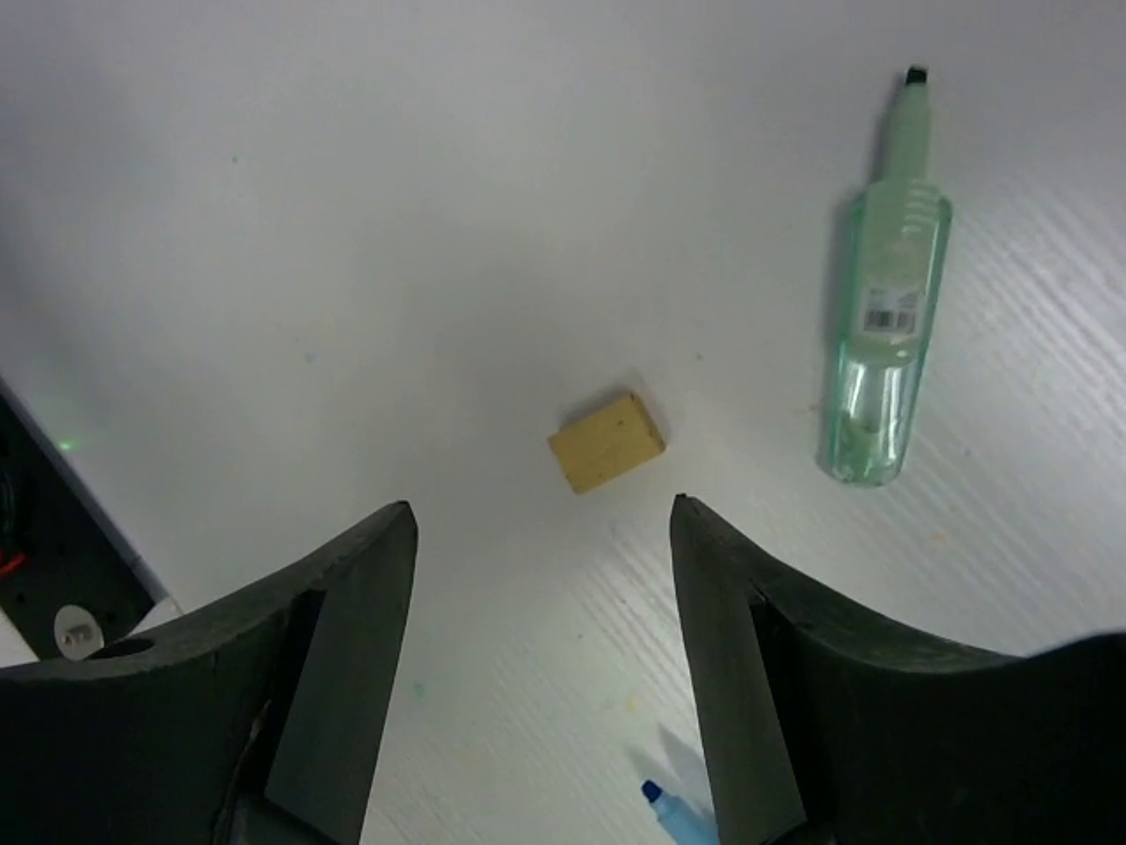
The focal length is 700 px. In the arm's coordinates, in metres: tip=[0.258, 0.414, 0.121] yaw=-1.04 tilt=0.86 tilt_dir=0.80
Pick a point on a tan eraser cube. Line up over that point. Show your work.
Tan eraser cube: at (607, 440)
Going straight down, the gripper lands at: (624, 472)
Error right in the picture ~ -0.006 m
Error up in the picture ~ 0.010 m
Picture right, in the arm's axes = (cos(yaw), sin(yaw)) = (cos(-1.04), sin(-1.04)) = (0.506, -0.862)
Picture up, in the arm's axes = (-sin(yaw), cos(yaw)) = (0.862, 0.506)
Move = error right * picture right + error up * picture up = -0.006 * (0.506, -0.862) + 0.010 * (0.862, 0.506) = (0.006, 0.010) m
New position = tip + move = (0.258, 0.414) + (0.006, 0.010) = (0.264, 0.424) m
Length of the move = sqrt(0.006**2 + 0.010**2) = 0.012 m
Lined up before moving (within 0.02 m)? 0.012 < 0.02, so yes
